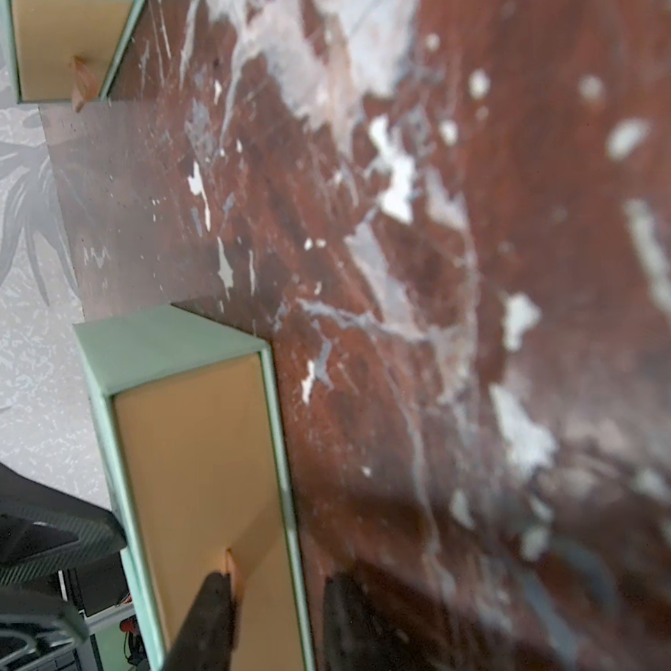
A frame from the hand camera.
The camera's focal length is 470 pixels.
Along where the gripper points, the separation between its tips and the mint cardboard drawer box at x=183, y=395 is 0.7 inches.
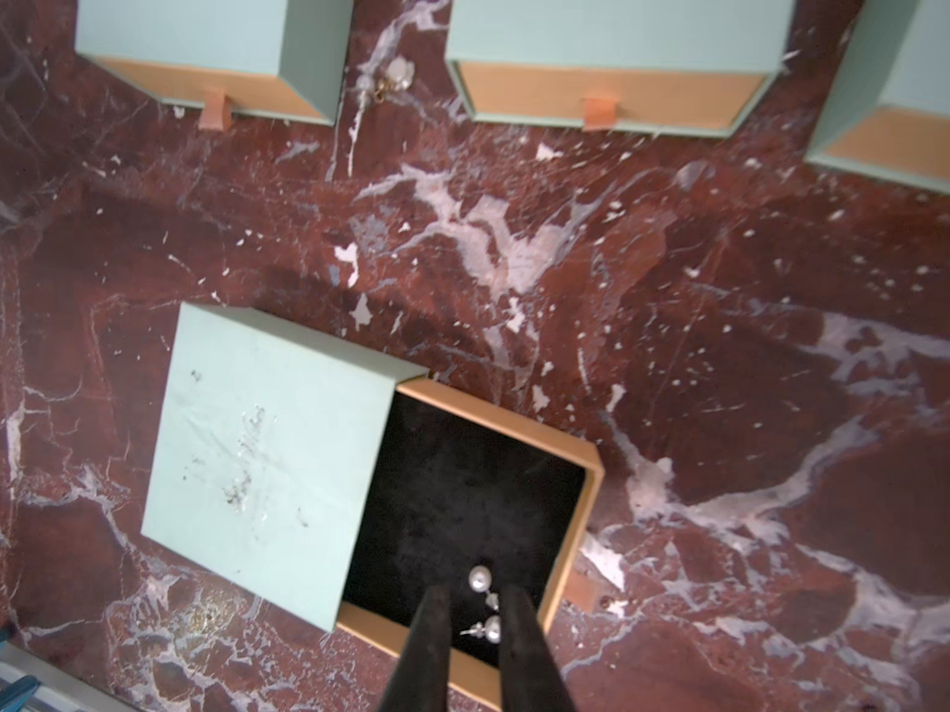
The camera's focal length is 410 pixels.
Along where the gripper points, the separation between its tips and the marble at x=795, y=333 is 2.7 inches.
